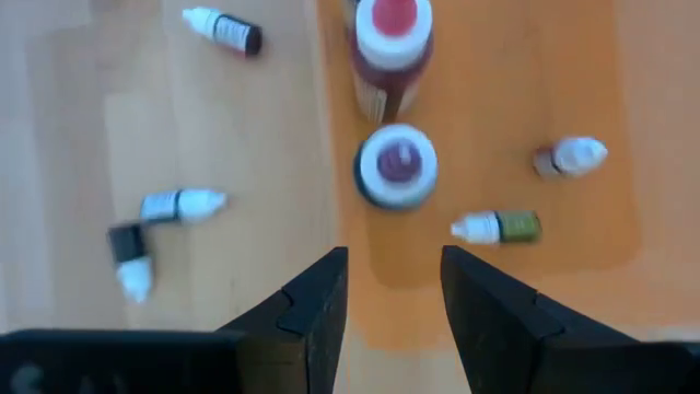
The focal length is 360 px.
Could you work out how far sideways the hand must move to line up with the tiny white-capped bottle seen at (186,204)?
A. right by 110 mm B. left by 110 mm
B

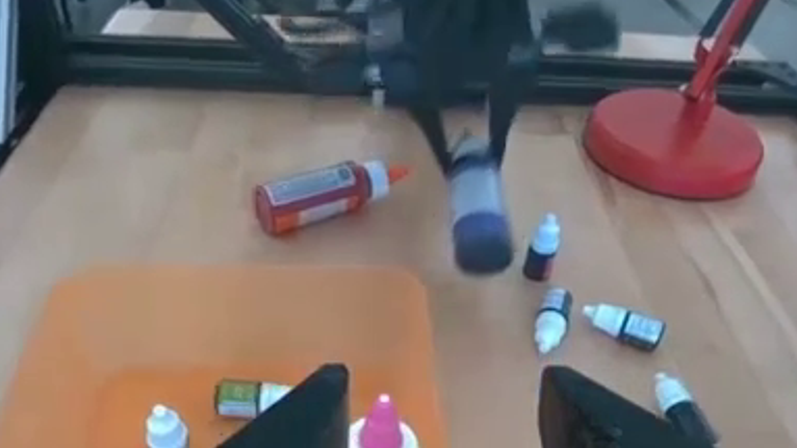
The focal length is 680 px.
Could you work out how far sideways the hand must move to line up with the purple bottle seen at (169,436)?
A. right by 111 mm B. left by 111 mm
B

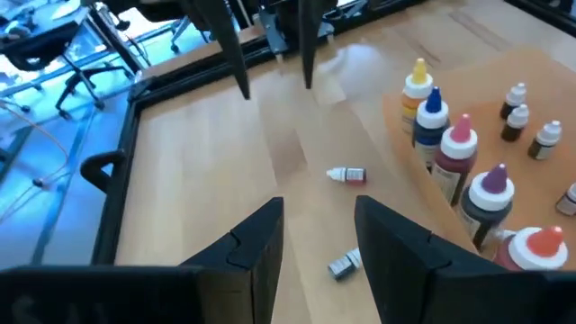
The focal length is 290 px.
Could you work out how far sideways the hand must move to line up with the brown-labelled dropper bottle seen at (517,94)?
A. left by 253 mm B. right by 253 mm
B

